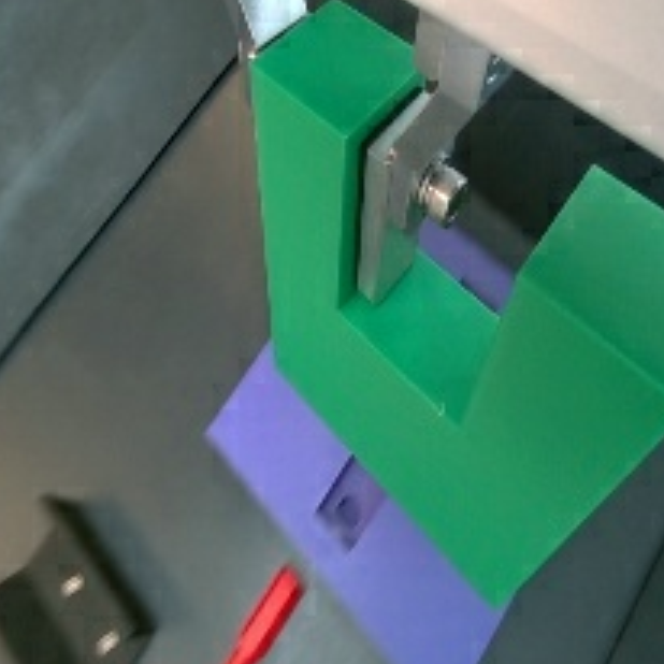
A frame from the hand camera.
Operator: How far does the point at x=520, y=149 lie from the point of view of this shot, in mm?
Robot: Estimated at 436 millimeters.
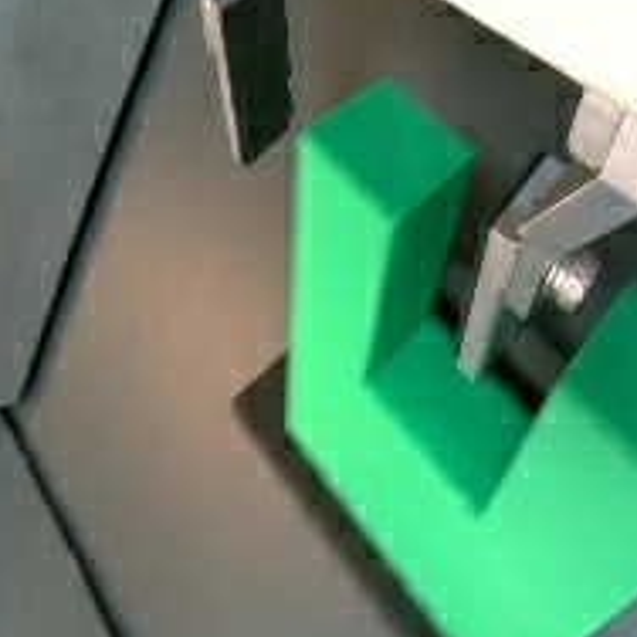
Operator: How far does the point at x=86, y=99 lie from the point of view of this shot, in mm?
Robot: Estimated at 283 millimeters.
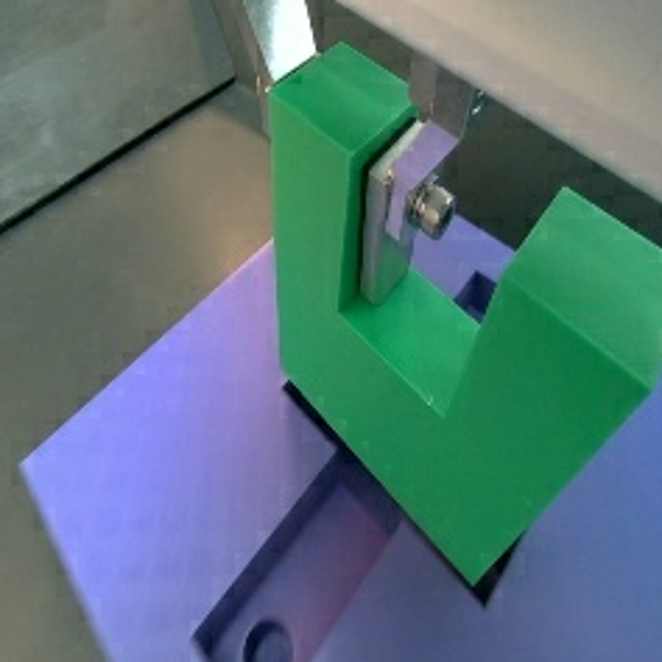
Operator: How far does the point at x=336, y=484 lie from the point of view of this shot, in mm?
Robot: Estimated at 195 millimeters.
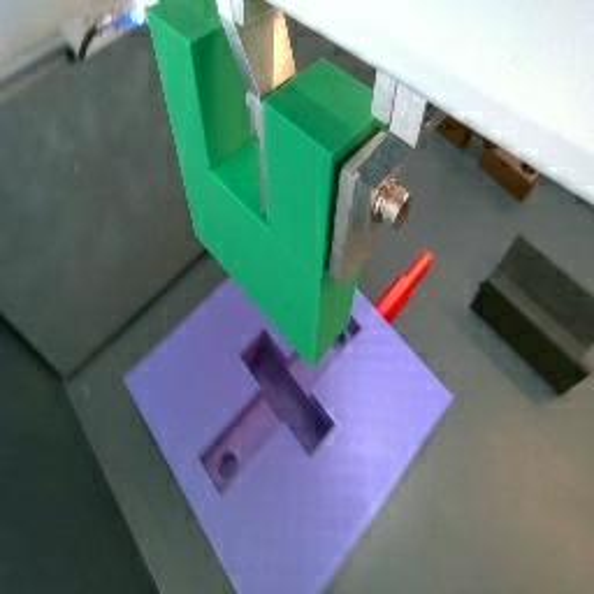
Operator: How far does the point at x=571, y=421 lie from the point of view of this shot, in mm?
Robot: Estimated at 389 millimeters.
